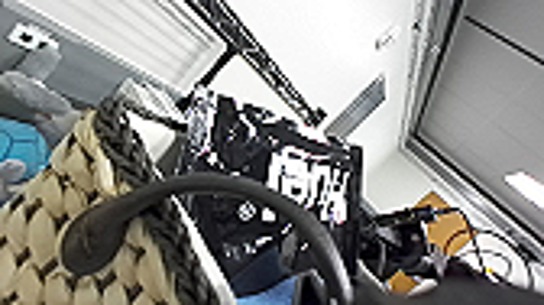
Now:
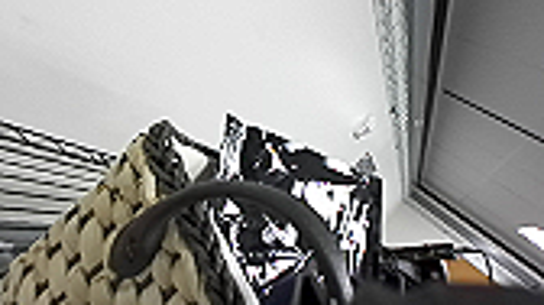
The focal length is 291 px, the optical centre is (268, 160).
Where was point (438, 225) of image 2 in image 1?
[428, 173]
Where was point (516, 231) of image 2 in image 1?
[503, 179]
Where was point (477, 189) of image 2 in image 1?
[475, 135]
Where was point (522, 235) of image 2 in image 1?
[508, 183]
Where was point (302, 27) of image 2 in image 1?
out of view
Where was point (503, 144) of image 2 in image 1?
[513, 81]
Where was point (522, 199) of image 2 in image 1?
[518, 143]
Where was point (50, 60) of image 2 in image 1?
out of view
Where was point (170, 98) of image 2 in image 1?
out of view
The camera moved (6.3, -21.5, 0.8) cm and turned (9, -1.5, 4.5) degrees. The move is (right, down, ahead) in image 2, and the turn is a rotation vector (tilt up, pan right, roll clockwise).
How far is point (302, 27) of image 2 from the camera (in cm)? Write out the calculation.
In image 1: out of view, so can't triangulate
Depth ≈ 75.4 cm
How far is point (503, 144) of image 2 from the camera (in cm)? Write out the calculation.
In image 1: (513, 81)
Lens distortion: small
With the camera's turn undone = (513, 81) rotated by (-9, 1.5, -4.5) degrees = (512, 108)
Disparity in y = 108 - 144 = -36 px
Pixels from centre = 108 - 160 = -52 px
Depth = (focal length * move down - pixels from centre * move ahead) / disparity = (291 * (-21.5) - (-52) * 0.8) / (-36) = (-6256.5 - (-41.6)) / (-36) = -6214.9 / (-36) = 172.6 cm
